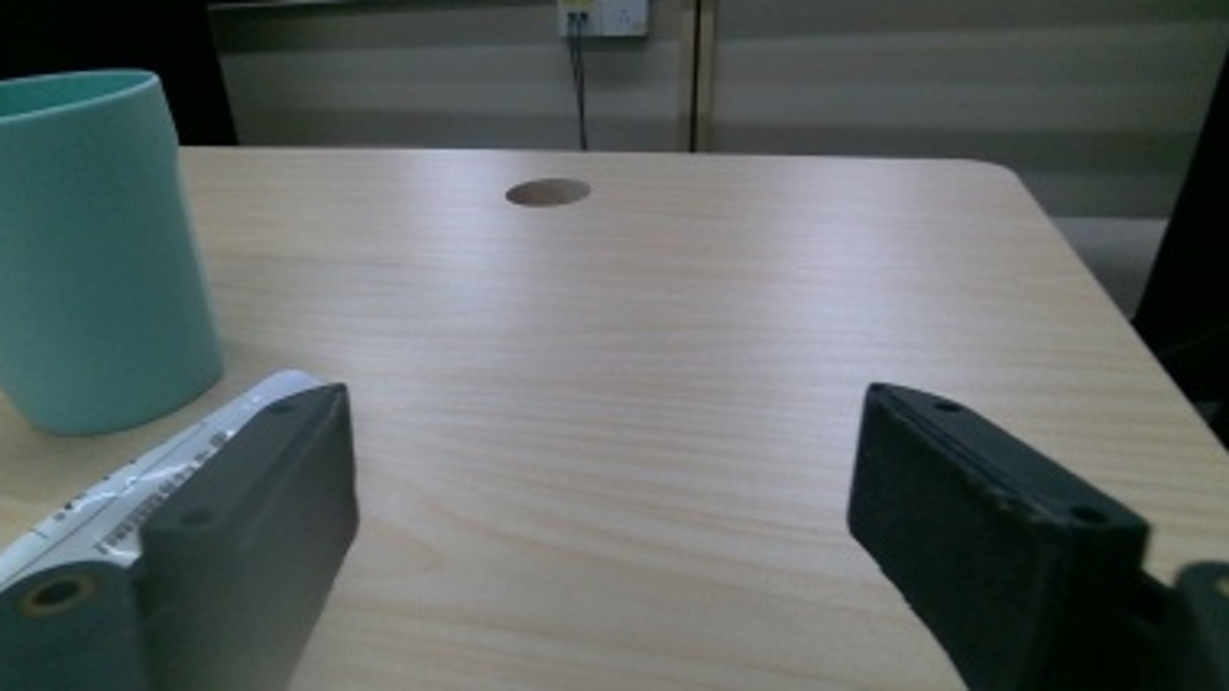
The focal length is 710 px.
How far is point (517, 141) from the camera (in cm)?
150.3
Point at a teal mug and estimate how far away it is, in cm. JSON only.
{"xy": [21, 196], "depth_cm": 18.6}
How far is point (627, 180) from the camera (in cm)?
41.5
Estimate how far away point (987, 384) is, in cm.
22.1
